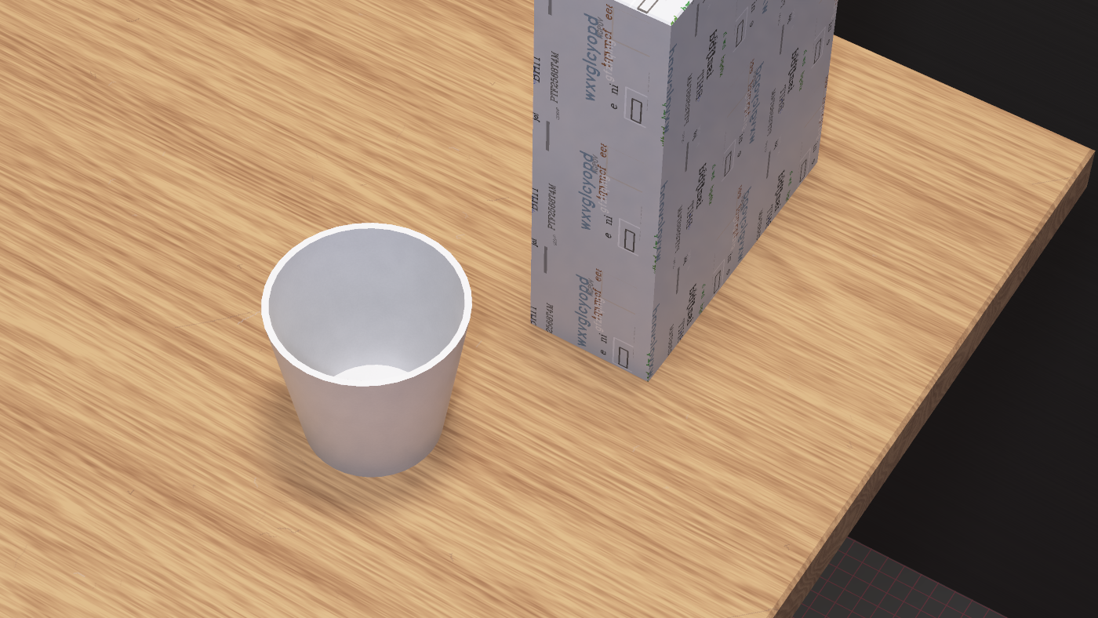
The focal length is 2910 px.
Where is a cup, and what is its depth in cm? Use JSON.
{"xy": [369, 332], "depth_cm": 127.3}
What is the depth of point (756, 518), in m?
1.241
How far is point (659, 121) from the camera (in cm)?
115.6
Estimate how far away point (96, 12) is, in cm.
142.6
